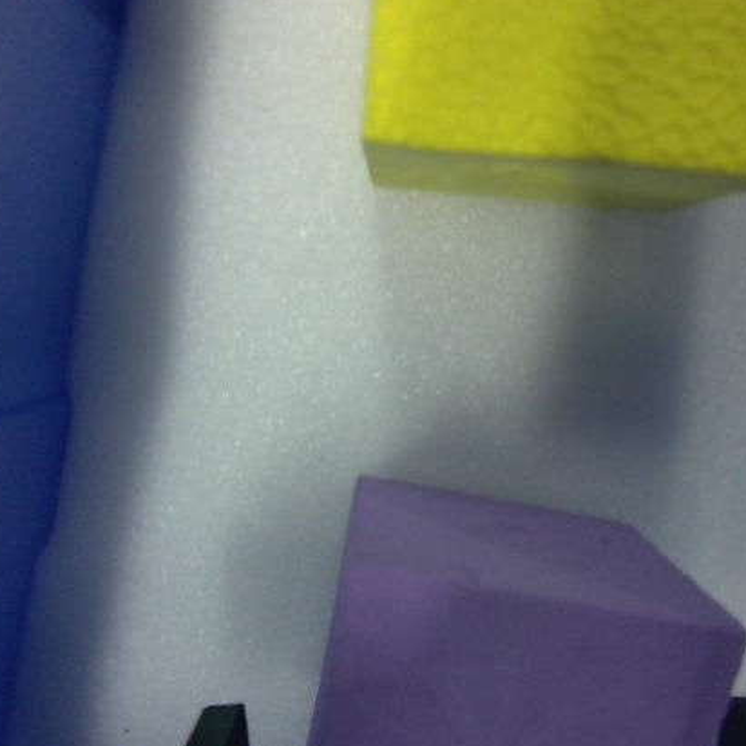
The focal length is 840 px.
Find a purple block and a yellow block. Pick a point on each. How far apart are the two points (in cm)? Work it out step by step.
Purple block: pixel (507, 688), depth ~ 11.8 cm
Yellow block: pixel (598, 84), depth ~ 10.5 cm
Difference across the image ~ 8.1 cm
Depth difference = 11.8 - 10.5 = 1.3 cm
Total distance = sqrt(difference across the image**2 + depth difference**2) = sqrt(8.1**2 + 1.3**2) = 8.2 cm
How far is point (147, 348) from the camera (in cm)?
16.8
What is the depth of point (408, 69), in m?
0.105
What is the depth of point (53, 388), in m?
0.163
